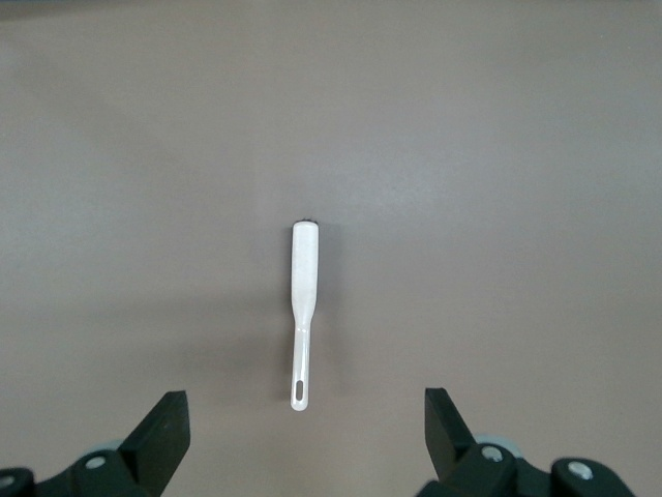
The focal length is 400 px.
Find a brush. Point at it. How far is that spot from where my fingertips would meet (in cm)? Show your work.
Where the fingertips would meet: at (307, 396), depth ≈ 16.4 cm
Brush: at (303, 279), depth ≈ 61.8 cm
Forward = object depth − fingertip depth = 61.8 − 16.4 = 45.4 cm
Right of the fingertips ≈ -3.5 cm
Down from the fingertips ≈ -1.5 cm
Total distance = √(forward² + right² + down²) = √(45.4² + (-3.5)² + (-1.5)²) = 45.6 cm
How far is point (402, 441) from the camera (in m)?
0.669
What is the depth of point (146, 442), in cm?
11.5
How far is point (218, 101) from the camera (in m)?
0.631
